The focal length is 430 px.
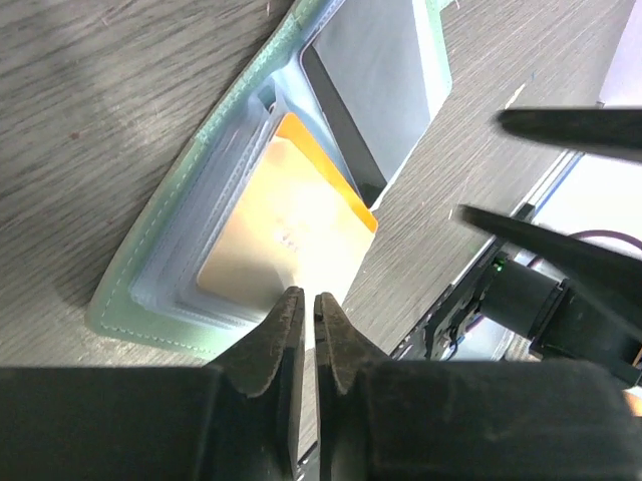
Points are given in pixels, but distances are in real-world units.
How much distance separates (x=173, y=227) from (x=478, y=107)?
0.210 meters

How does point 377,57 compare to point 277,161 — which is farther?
point 377,57

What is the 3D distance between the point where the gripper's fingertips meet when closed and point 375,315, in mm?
138

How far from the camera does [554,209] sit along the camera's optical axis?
65.3 centimetres

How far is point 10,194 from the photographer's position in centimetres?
8.9

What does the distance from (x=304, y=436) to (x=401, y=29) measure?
24.0 centimetres

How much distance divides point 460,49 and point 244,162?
0.148m

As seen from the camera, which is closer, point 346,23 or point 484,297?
point 346,23

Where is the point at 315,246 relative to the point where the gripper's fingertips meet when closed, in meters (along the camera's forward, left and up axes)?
(0.002, -0.003, 0.017)

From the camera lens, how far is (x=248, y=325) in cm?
14.2

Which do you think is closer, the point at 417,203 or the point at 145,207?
the point at 145,207

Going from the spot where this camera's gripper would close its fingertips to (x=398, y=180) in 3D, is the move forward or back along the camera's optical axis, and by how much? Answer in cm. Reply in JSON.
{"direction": "forward", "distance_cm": 7.2}

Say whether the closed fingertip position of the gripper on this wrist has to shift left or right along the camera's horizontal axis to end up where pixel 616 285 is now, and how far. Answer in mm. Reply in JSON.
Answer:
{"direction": "right", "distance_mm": 73}

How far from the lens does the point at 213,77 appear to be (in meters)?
0.114

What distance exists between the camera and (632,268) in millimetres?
99

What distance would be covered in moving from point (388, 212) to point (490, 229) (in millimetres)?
107

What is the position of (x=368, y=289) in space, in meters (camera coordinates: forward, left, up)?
(0.251, -0.027, -0.028)

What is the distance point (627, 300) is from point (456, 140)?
0.172 metres

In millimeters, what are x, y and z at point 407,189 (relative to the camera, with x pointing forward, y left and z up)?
(234, -46, 27)

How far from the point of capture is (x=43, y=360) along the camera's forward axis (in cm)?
11.2

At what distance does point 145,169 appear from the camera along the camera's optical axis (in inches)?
4.35

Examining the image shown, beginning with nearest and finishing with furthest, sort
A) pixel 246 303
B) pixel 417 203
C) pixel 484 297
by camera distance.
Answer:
pixel 246 303
pixel 417 203
pixel 484 297

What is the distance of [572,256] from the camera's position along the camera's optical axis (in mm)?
107

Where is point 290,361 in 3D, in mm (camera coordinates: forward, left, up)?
(86, 6, -24)

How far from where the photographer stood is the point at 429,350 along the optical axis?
39.6 centimetres

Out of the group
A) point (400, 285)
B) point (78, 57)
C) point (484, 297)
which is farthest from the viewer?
point (484, 297)
